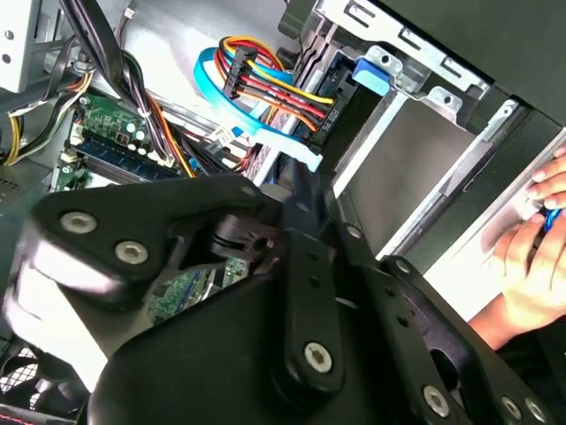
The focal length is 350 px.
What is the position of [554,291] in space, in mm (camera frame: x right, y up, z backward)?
(275, -82, -349)

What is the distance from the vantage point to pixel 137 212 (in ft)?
0.263

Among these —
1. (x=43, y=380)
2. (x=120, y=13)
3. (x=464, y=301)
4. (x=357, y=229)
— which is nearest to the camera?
(x=357, y=229)

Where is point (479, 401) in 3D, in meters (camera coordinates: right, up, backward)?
(0.046, -0.044, -0.080)

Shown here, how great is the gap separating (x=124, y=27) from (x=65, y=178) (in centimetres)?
15.2

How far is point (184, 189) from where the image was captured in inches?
3.81

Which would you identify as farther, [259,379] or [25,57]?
[25,57]

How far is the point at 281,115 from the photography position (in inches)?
8.53

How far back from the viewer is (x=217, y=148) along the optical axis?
0.281 meters

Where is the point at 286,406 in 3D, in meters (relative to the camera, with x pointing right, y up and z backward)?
(0.001, -0.035, -0.062)

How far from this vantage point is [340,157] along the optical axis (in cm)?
18.1

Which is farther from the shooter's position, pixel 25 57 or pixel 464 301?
pixel 464 301

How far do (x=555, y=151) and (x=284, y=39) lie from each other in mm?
292

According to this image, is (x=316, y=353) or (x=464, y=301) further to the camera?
(x=464, y=301)

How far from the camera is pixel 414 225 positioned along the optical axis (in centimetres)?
18.5

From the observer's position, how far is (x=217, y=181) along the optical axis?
0.354ft

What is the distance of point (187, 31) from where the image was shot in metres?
0.288

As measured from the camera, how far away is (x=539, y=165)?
0.357 m

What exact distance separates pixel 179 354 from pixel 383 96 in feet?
0.454

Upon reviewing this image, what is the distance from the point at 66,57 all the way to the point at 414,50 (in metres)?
0.207

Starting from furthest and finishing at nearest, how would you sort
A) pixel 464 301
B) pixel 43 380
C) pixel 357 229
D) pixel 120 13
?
pixel 464 301
pixel 43 380
pixel 120 13
pixel 357 229

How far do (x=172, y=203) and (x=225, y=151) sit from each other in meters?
0.203
